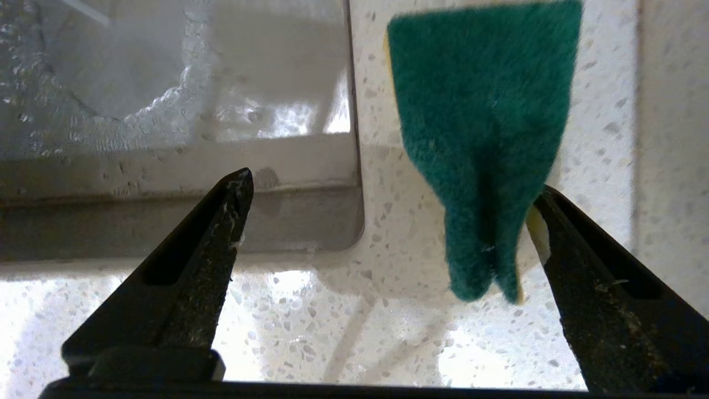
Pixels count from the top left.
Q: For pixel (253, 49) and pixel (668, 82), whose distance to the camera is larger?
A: Pixel (253, 49), by depth.
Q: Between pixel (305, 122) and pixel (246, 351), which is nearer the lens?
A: Pixel (246, 351), I think.
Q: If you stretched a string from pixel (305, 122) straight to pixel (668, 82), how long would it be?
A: Roughly 0.286 m in a straight line.
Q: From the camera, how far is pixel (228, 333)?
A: It's roughly 0.146 m from the lens.
